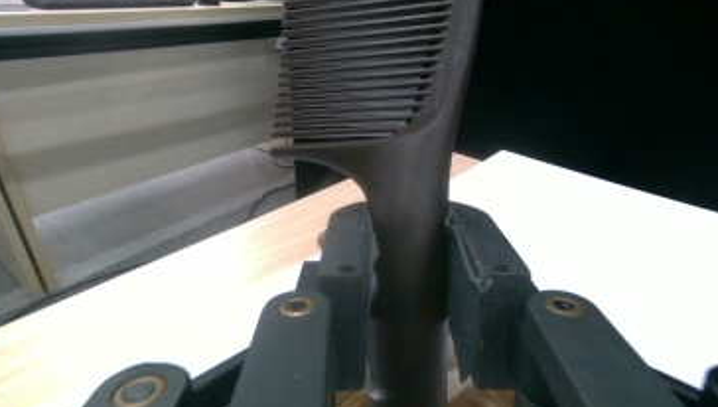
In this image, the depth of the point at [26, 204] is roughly 1123 mm.
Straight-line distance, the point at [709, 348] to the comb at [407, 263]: 251 mm.
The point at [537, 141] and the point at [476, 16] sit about 776 mm from each other.
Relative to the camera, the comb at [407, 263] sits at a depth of 92 mm.
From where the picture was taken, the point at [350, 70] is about 95 mm away.
